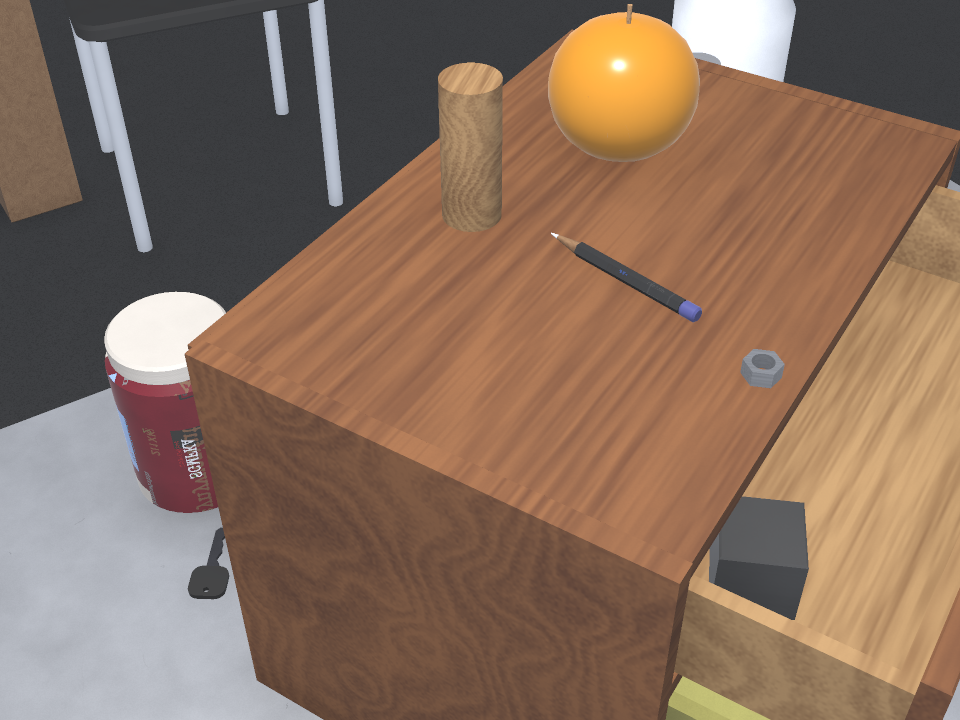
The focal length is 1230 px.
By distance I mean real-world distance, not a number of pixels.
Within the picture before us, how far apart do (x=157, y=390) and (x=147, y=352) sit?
2.4 centimetres

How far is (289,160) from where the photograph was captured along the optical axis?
100.44 inches

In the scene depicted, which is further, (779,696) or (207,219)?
(207,219)

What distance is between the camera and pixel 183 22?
2060 mm

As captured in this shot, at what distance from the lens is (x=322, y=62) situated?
2.217 meters

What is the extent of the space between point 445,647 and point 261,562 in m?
0.117

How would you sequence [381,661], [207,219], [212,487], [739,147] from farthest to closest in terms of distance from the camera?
[207,219], [212,487], [739,147], [381,661]

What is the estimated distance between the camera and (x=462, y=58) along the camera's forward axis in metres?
2.875

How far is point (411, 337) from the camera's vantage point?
57.5 centimetres

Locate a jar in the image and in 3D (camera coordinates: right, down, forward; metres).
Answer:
[162, 397], at (-0.197, 0.023, 0.762)

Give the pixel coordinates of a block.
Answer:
(763, 554)

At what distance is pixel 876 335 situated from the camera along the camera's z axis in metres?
0.698

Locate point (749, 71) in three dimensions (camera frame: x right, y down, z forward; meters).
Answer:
(0.195, -0.209, 0.888)

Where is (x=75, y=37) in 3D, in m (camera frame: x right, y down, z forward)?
(-0.794, -0.633, 2.405)

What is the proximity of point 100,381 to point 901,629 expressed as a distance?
1713mm

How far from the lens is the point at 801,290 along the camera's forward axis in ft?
1.967

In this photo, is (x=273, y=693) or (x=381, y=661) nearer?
(x=381, y=661)

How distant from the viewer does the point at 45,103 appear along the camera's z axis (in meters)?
2.282

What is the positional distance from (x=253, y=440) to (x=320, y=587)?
0.096 metres
